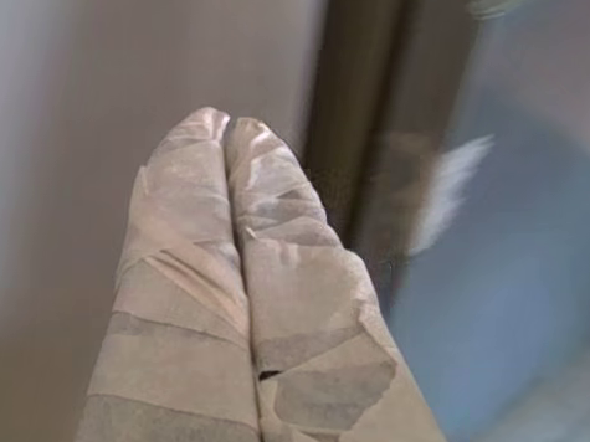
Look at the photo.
point (112,216) distance to camera	44.6 cm
point (579,145) distance to camera	66.2 cm
distance from camera to point (40,427)	52.4 cm
how much farther point (398,231) is than point (36,134)	19.7 cm
point (333,22) depth value	50.1 cm
sensor-to-point (16,370) distance	46.8 cm
